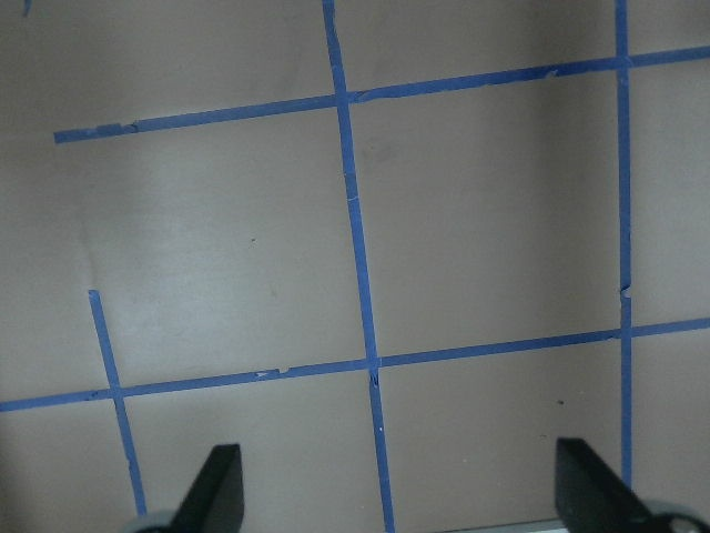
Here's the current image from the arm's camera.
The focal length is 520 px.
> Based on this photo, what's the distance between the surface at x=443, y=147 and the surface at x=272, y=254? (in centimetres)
17.9
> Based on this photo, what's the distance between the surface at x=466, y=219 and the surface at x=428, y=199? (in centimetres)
3.9
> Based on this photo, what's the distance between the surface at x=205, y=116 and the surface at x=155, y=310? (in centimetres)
18.3
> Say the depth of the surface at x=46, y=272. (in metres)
0.471
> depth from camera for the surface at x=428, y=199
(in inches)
18.1
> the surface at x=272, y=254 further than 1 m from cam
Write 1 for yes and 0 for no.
0
